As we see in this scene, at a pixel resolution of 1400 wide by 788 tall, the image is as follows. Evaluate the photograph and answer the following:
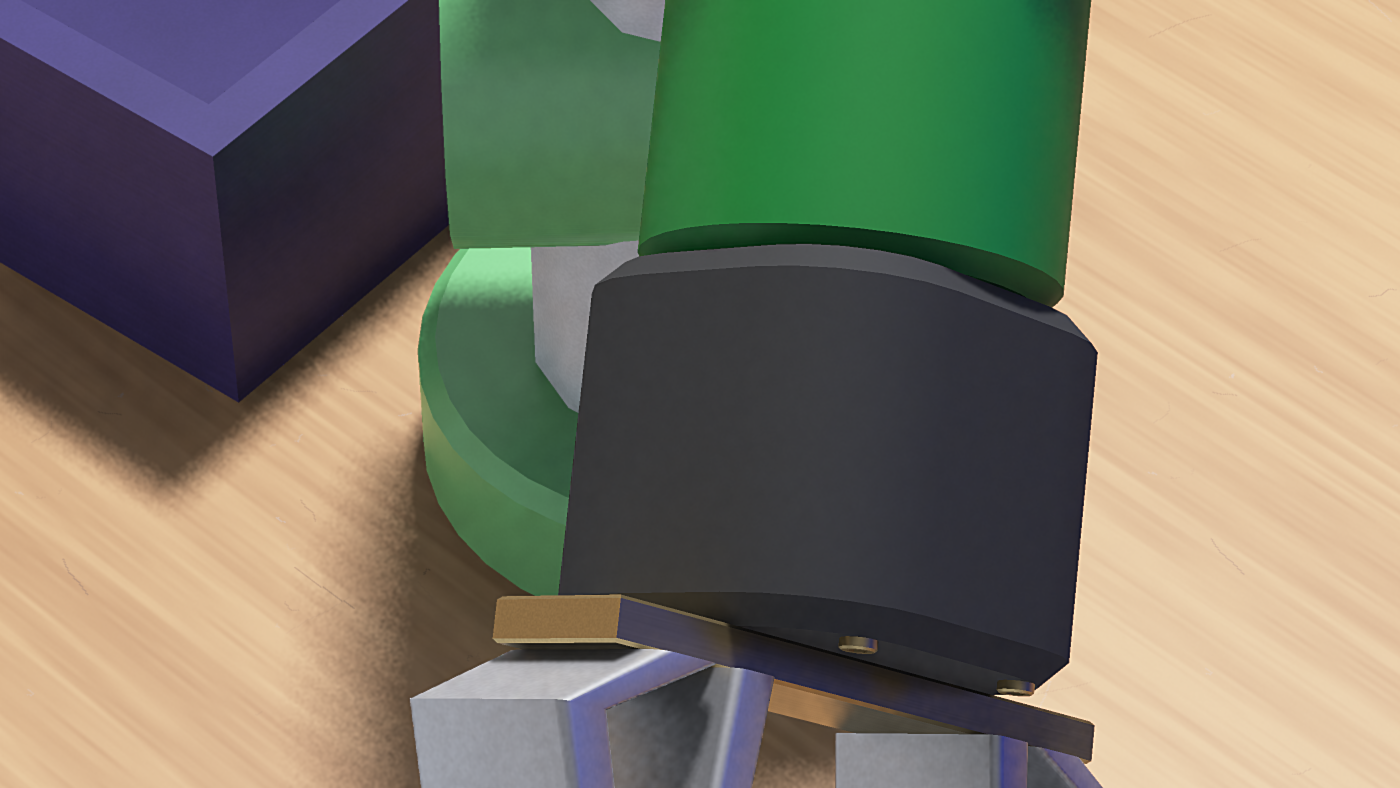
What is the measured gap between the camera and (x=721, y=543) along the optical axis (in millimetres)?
611

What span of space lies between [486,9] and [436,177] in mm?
171

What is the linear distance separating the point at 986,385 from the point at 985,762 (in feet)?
0.18

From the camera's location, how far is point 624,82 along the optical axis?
3.073ft

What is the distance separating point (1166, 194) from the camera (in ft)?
3.69

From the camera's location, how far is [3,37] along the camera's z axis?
105.1cm

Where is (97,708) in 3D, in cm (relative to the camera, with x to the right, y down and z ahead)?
(-12.7, 6.6, 101.5)

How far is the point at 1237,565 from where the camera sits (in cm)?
104.2

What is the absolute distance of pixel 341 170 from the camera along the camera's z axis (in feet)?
3.50

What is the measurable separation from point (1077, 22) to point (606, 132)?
0.31 meters

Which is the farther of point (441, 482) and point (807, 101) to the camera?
point (441, 482)

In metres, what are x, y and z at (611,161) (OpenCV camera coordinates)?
(-0.017, -0.046, 0.946)

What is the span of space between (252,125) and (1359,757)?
0.886ft

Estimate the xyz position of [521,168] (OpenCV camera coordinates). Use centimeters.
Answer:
(-3.5, -4.4, 94.6)

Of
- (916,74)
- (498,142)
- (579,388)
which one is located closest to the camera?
(916,74)

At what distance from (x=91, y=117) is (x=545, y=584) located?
143 millimetres

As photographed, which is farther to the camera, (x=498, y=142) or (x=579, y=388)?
(x=579, y=388)

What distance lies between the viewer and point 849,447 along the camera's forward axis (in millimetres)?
609

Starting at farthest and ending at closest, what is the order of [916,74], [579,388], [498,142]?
1. [579,388]
2. [498,142]
3. [916,74]

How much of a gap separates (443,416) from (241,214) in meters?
0.06

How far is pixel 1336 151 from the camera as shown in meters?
1.13

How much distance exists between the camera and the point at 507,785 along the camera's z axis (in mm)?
589

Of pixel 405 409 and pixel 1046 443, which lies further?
pixel 405 409
